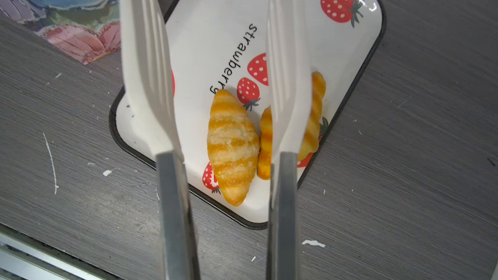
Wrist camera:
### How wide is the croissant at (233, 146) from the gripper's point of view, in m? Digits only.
0.064

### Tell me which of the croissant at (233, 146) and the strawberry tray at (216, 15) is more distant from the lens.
strawberry tray

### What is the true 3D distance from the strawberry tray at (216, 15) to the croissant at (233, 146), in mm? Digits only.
177

